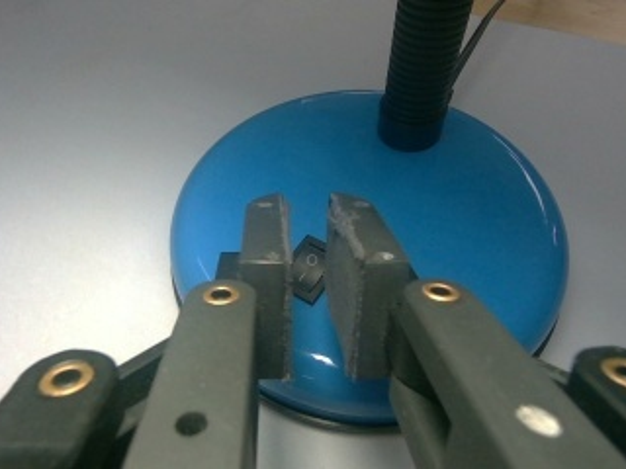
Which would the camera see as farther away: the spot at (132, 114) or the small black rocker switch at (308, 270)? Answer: the spot at (132, 114)
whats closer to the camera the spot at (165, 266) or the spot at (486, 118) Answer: the spot at (165, 266)
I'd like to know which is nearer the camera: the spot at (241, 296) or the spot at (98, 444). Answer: the spot at (98, 444)
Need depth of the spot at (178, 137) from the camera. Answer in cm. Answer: approx. 20.7 centimeters
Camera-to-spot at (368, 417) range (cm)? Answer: approx. 12.4 centimeters
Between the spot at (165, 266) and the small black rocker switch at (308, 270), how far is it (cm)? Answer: approx. 6.4 centimeters
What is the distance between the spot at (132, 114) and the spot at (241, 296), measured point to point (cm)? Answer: approx. 18.6 centimeters
